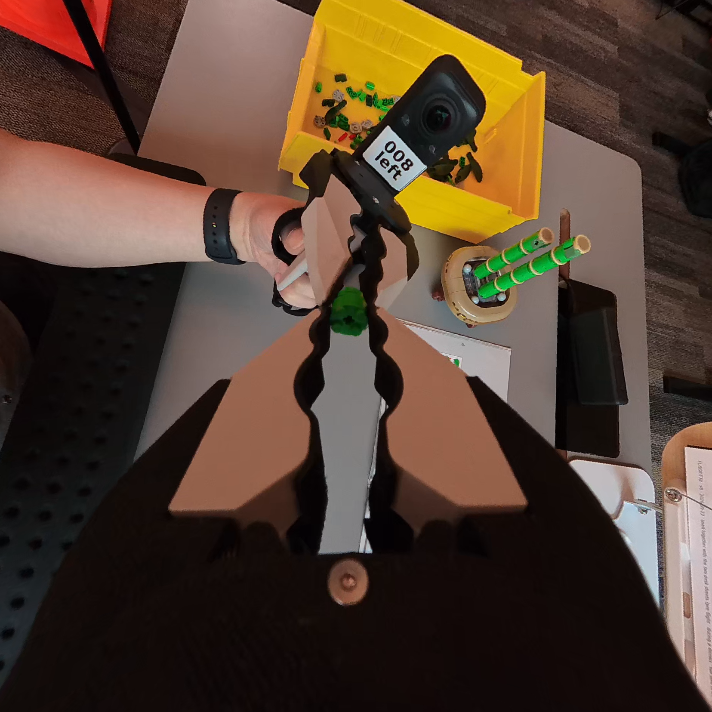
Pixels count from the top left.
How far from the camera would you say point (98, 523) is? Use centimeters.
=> 6.3 cm
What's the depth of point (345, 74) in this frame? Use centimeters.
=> 45.0 cm
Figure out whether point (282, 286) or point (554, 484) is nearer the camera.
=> point (554, 484)
